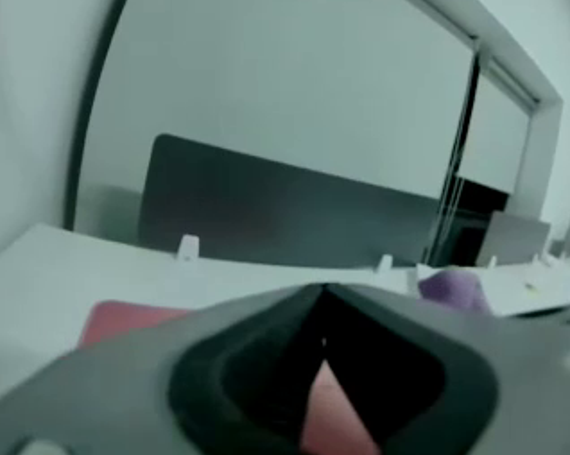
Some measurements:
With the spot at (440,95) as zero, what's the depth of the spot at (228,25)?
-321 millimetres.

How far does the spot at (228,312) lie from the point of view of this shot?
91 millimetres.

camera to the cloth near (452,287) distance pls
227 millimetres.

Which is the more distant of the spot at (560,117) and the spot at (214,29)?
The spot at (560,117).

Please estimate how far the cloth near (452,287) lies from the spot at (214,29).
745 millimetres.

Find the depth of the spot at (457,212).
1284 millimetres.

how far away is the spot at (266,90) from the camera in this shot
681 millimetres.

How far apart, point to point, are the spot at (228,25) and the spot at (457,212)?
1370 millimetres.

